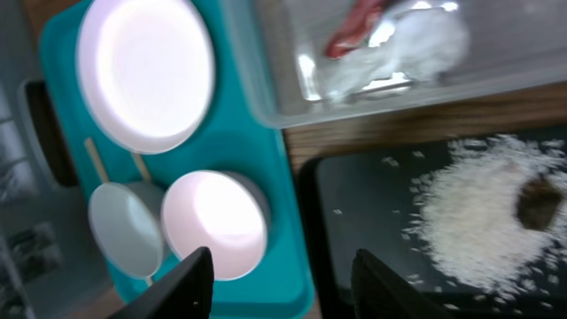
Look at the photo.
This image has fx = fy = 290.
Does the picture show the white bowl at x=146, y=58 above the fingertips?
Yes.
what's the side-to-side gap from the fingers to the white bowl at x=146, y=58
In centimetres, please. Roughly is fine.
16 centimetres left.
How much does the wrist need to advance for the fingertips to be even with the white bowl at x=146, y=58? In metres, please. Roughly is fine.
That'd be 0.28 metres.
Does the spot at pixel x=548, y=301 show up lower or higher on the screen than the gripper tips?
In the frame, the spot at pixel x=548, y=301 appears lower than the gripper tips.
